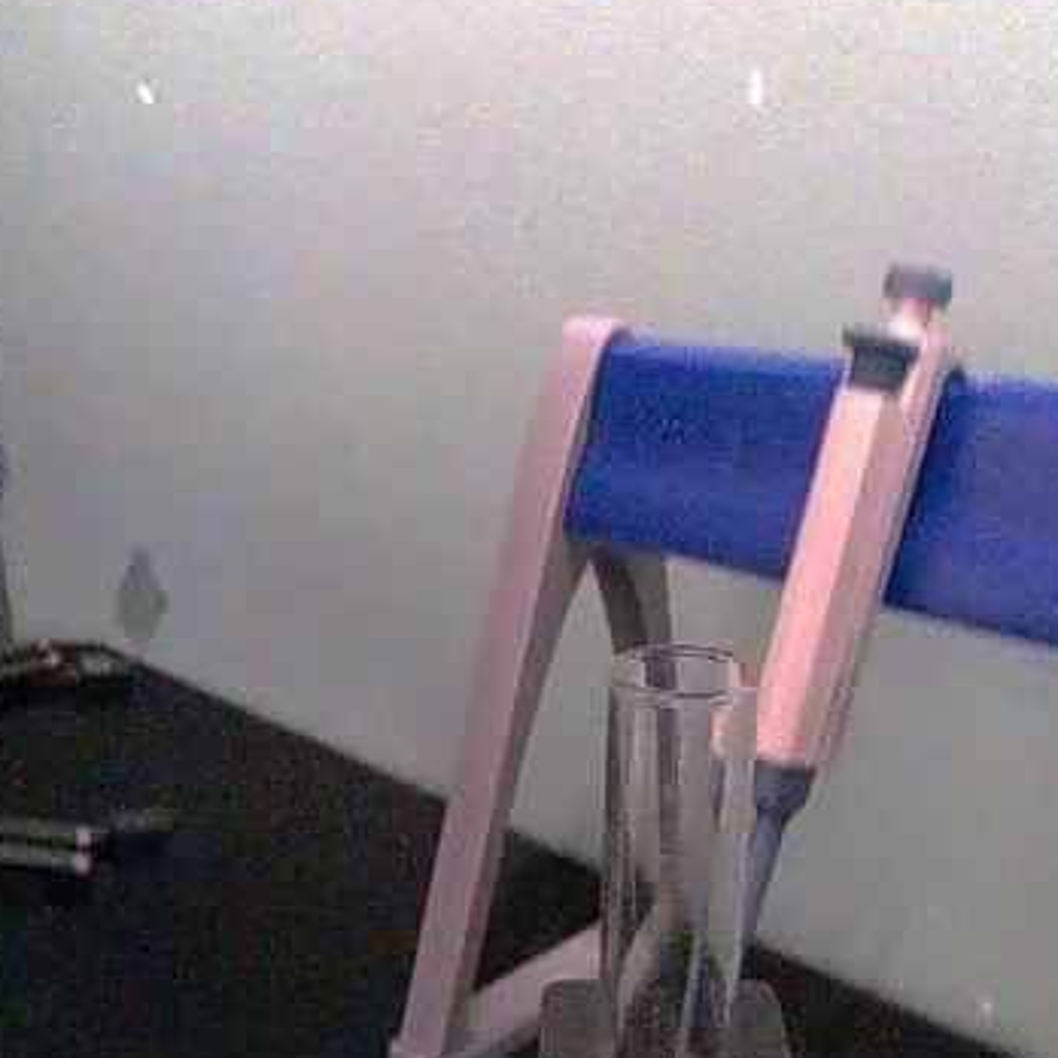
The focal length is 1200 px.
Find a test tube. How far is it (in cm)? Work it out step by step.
Pixel: (676, 883)
Endpoints: (601, 949), (741, 955)
Size in pixels = √((741 − 601)² + (955 − 949)²) = 140 px
Real size ≈ 1.6 cm
Distance from the camera = focal length × real size ÷ size in pixels = 1200 × 1.6 ÷ 140 = 13.7 cm
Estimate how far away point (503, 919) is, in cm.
55.5
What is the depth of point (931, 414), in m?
0.32
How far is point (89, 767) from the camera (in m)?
0.68
